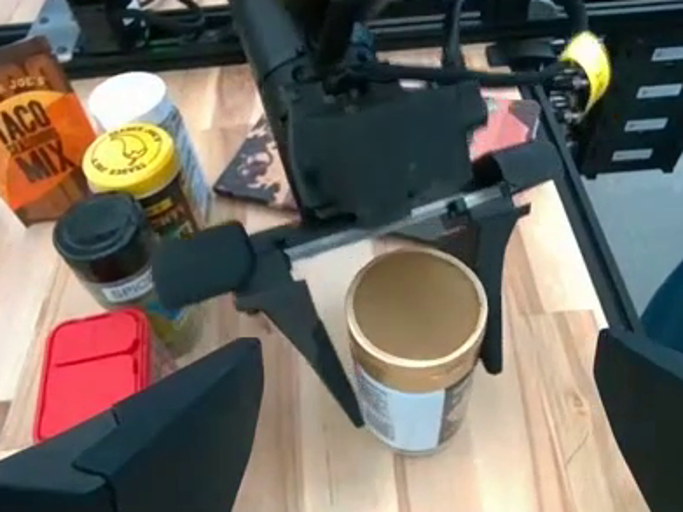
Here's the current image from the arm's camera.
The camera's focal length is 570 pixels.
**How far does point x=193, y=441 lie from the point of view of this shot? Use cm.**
7.9 centimetres from the camera.

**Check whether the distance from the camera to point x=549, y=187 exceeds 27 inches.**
No

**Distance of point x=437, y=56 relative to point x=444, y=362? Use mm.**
Somewhere around 380 millimetres.

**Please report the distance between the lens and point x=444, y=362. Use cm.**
I'd estimate 21.7 centimetres.

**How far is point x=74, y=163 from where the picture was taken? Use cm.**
About 41.3 centimetres from the camera.

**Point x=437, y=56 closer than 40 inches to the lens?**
Yes

